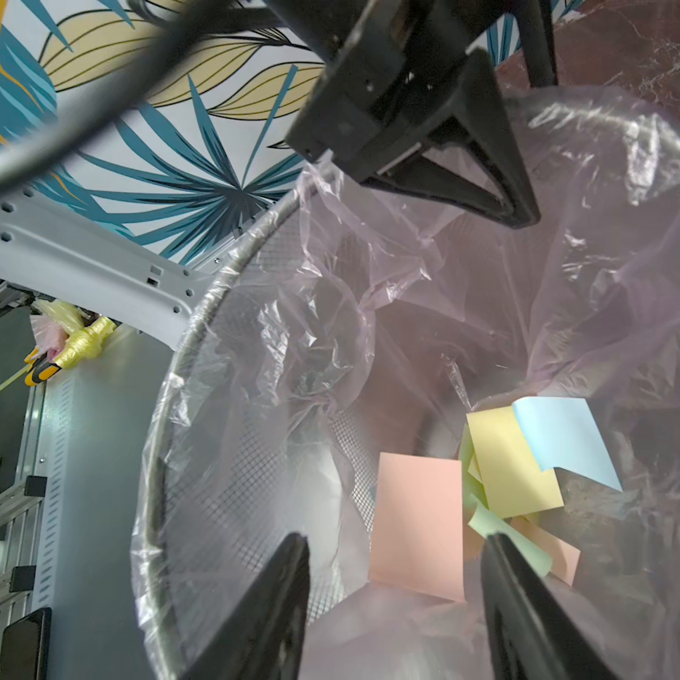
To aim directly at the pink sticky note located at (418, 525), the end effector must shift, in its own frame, down.
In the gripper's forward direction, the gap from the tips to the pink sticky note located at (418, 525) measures 3 in.
